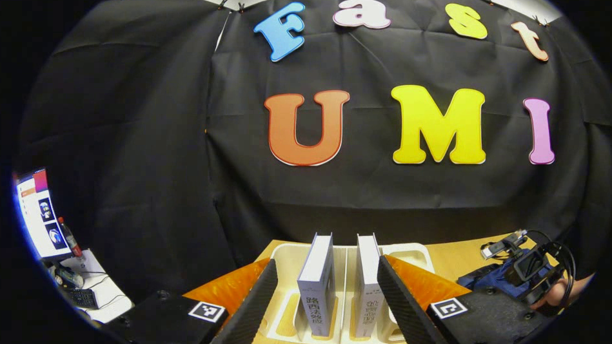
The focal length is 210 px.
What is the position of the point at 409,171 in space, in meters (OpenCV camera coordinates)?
(0.311, -0.004, 0.564)

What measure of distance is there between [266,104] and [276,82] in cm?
9.4

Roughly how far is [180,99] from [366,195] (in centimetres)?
75.9

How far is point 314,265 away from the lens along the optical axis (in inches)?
9.82

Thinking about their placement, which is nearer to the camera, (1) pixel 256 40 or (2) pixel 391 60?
(2) pixel 391 60

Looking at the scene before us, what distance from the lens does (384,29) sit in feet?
1.69

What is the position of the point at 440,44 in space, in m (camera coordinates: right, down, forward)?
(0.444, -0.509, 0.456)

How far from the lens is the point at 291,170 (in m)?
0.67

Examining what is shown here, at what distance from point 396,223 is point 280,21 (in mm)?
985

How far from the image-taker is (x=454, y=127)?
0.49 metres

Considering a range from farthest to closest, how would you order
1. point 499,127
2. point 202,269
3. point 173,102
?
1. point 202,269
2. point 173,102
3. point 499,127

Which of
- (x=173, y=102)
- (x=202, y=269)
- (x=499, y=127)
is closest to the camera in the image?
(x=499, y=127)

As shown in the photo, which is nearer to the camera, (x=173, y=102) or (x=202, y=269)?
(x=173, y=102)

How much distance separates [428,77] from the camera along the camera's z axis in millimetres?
492

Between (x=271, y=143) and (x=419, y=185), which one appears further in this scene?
(x=271, y=143)

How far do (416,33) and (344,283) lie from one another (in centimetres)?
90.0

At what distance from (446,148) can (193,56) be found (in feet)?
3.27

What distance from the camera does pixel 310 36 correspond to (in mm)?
589

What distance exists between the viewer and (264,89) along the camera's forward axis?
65.4 cm

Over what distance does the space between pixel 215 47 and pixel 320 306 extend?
102.5cm

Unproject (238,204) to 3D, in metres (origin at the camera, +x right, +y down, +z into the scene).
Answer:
(-0.261, 0.139, 0.743)

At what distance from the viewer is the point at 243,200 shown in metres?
0.73

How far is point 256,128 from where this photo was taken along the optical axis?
0.67 metres
